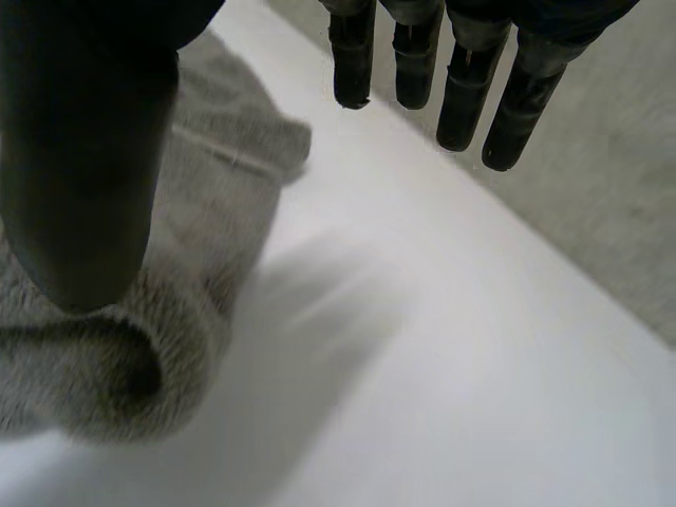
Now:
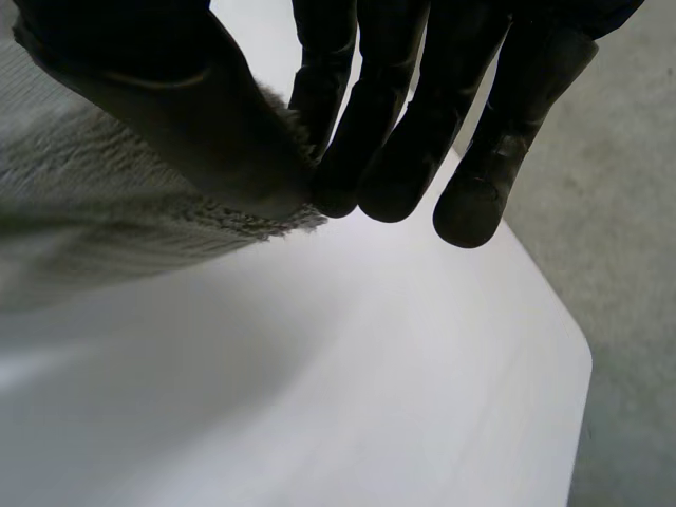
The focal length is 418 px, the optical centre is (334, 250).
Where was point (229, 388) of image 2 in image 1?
out of view
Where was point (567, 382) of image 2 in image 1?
out of view
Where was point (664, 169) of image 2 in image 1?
out of view
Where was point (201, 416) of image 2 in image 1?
out of view
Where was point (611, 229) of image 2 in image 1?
out of view
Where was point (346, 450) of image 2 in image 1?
out of view
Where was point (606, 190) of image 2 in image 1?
out of view
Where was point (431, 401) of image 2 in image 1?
out of view
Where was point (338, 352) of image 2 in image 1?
[489, 468]
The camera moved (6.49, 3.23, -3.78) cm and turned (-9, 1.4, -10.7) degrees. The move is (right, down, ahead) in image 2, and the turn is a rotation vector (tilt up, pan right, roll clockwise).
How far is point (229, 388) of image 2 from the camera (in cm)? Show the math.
Same point in image 1: out of view, so can't triangulate
Estimated depth ≈ 25.6 cm
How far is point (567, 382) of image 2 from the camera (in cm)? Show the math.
Same point in image 1: out of view, so can't triangulate
Estimated depth ≈ 53.1 cm
